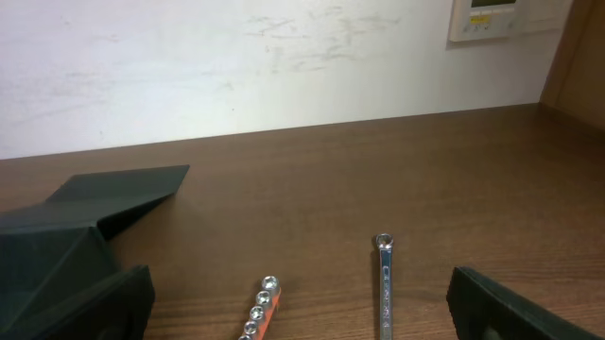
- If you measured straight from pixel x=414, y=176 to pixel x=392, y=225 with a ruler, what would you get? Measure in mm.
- Around 117 mm, point to point.
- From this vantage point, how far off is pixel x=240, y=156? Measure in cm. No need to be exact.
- It's 54 cm away.
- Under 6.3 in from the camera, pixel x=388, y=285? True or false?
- False
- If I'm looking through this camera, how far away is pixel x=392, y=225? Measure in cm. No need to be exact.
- Pixel x=392, y=225 sits about 36 cm away.
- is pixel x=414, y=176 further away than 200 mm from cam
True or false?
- True
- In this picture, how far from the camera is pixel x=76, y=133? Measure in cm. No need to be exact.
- It's about 59 cm away.
